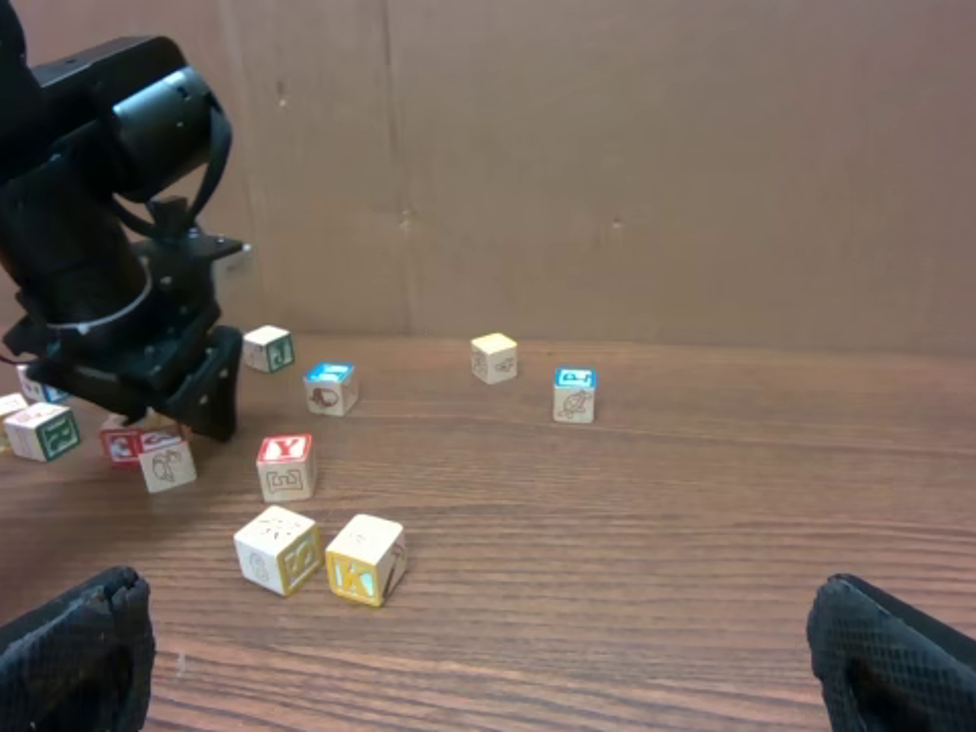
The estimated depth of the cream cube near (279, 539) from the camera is 33.5 centimeters.
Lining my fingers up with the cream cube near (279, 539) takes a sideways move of 11.2 centimeters left.
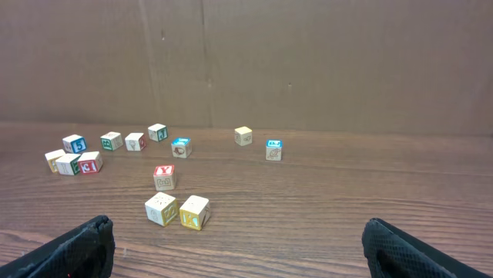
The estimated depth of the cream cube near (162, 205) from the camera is 33.5 centimeters.
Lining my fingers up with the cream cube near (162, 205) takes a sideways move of 11.2 centimeters left.
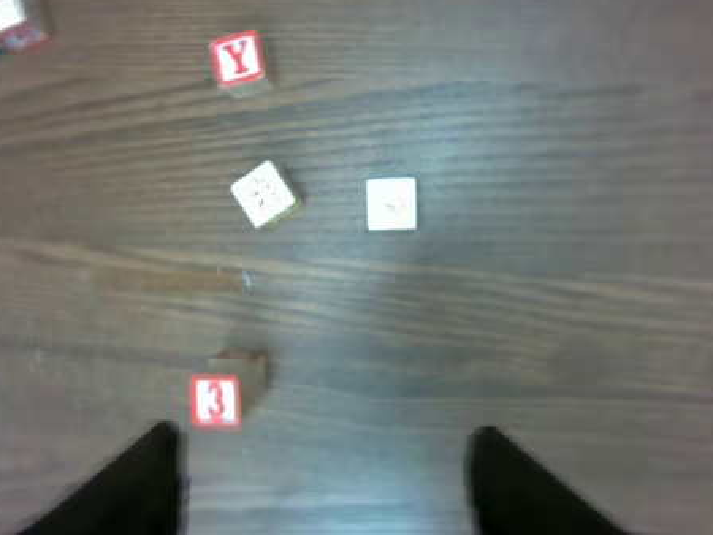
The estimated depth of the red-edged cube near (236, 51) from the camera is 31.3 centimeters.
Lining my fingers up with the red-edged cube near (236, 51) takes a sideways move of 6.4 centimeters left.
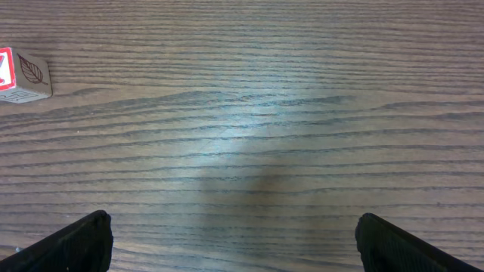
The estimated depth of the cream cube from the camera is 17.5 centimeters.
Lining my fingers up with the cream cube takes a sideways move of 15.5 centimeters left.
